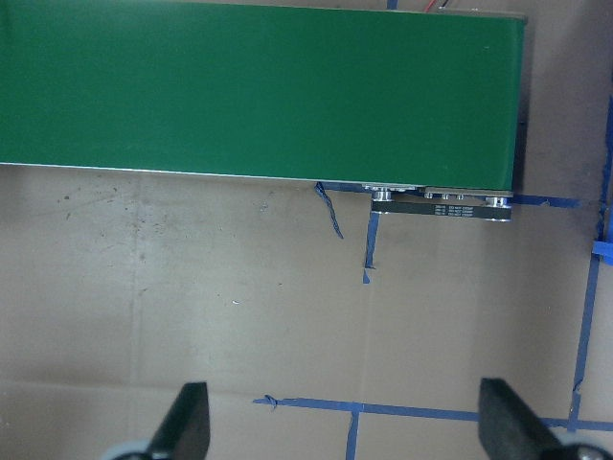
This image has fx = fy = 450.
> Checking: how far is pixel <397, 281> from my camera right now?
47.9 centimeters
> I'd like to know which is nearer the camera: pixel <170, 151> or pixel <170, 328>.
pixel <170, 151>
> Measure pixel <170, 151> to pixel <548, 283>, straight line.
40.9 centimeters
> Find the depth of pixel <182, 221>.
47.9 centimeters
